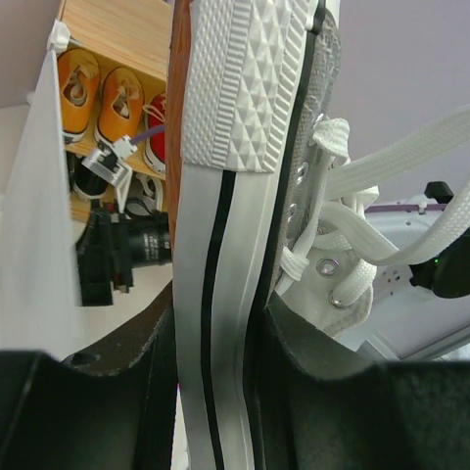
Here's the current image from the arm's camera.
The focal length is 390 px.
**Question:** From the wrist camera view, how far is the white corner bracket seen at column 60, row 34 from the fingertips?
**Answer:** ~420 mm

